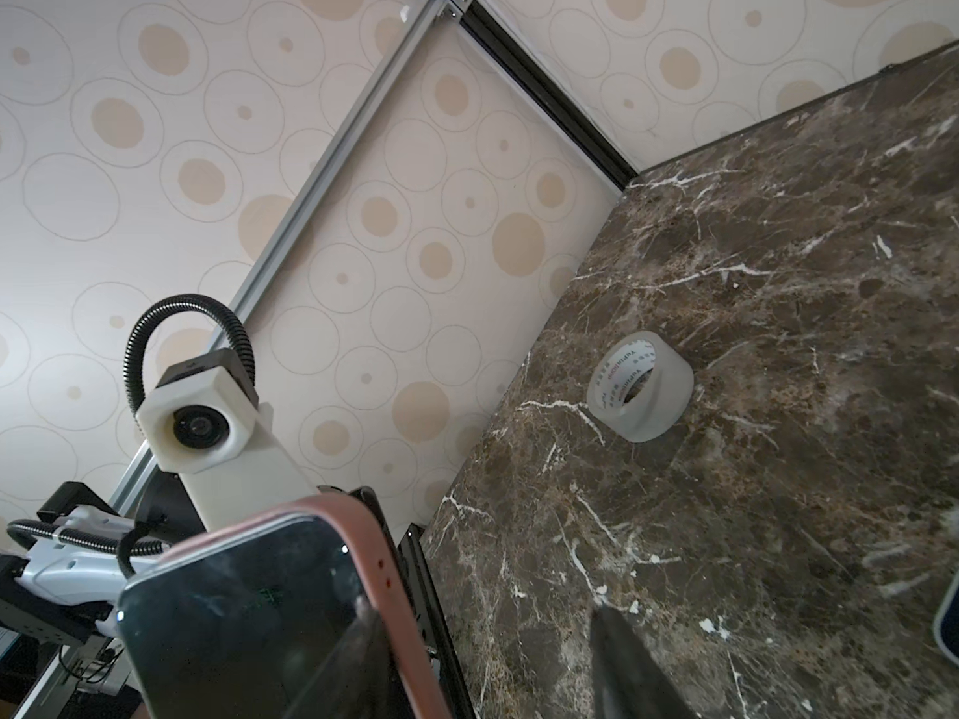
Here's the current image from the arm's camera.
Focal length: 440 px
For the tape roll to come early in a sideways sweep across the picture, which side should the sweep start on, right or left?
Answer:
Right.
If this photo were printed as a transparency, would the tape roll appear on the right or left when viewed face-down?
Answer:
Left.
